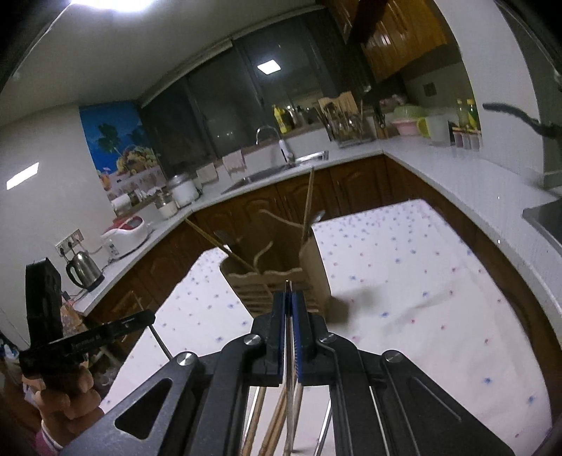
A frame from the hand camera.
Query: Let me know whether the surface at (354,108) is farther from the camera than 300cm.
Result: nope
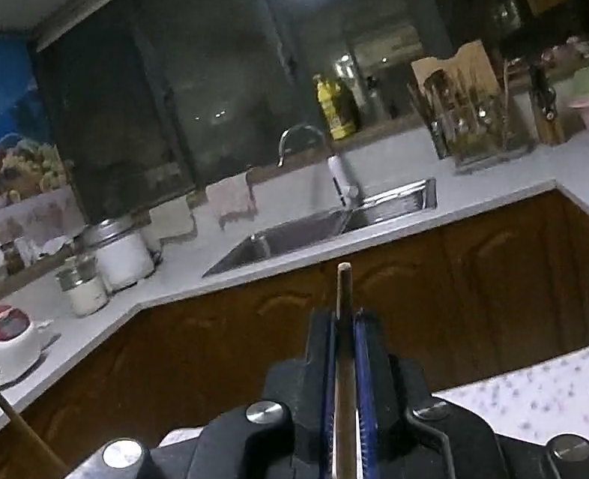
Query: Let me know whether the surface at (213,66) is farther from the camera than 90cm.
Result: yep
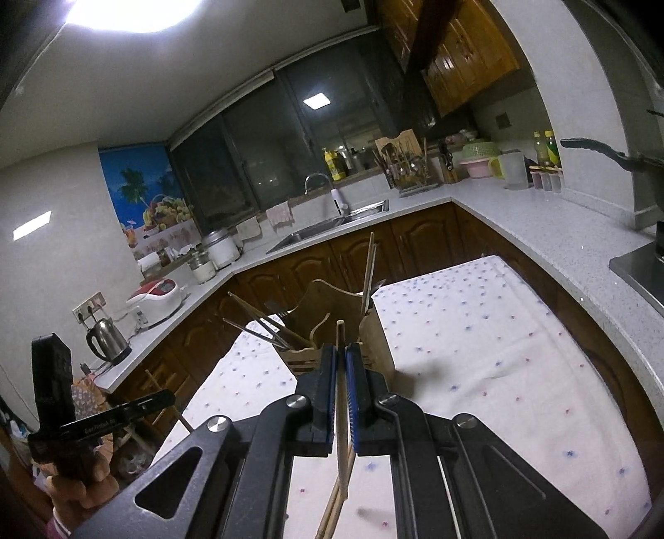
Query: Let me know whether the surface at (213,253) is farther from the camera than 100cm.
Result: yep
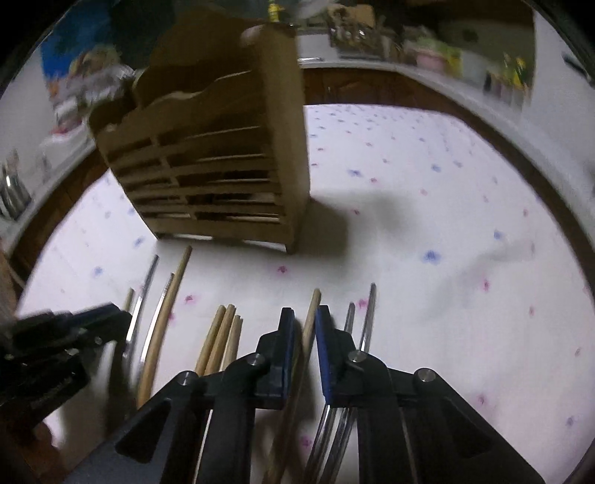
Query: Let me know whether the surface at (243,313) is farther from the camera than 10cm.
Result: yep
